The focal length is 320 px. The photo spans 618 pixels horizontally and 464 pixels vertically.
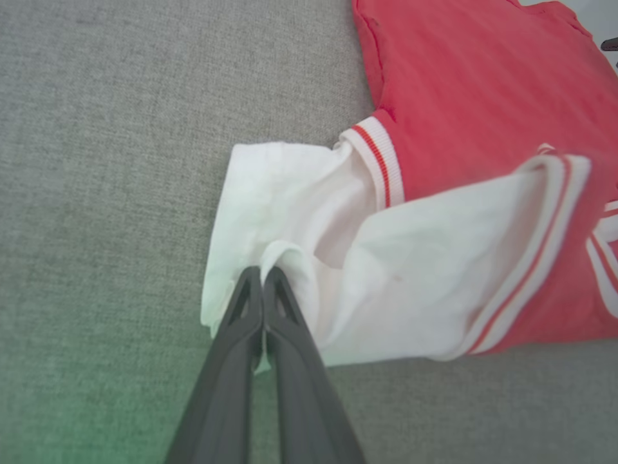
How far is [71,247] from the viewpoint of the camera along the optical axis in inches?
3.46

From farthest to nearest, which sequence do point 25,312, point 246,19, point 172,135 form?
1. point 246,19
2. point 172,135
3. point 25,312

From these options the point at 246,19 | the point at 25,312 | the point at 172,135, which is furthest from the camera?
the point at 246,19

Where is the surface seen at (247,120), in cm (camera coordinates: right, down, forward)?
(-2.4, -4.4, 12.1)

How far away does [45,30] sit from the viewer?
100mm

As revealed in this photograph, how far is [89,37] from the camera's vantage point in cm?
10.5

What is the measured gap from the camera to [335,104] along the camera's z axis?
142mm

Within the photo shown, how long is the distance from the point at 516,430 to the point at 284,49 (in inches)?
7.52

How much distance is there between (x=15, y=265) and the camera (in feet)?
0.268

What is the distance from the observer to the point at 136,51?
111mm

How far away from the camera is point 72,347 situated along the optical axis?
83 mm

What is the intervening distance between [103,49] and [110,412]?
124mm

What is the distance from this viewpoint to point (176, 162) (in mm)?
106

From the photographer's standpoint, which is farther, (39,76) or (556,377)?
(556,377)

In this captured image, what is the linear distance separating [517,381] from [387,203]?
0.097 meters

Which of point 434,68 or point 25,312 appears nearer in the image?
point 25,312

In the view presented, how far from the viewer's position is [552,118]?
0.194 m

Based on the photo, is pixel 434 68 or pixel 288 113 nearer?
pixel 288 113

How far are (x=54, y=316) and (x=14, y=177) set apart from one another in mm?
45

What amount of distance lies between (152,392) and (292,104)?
117 mm

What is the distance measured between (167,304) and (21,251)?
46 millimetres

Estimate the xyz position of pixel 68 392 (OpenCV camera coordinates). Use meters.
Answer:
(-0.068, 0.046, 0.081)

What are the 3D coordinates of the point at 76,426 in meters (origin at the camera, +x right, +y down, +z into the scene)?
(-0.065, 0.055, 0.080)
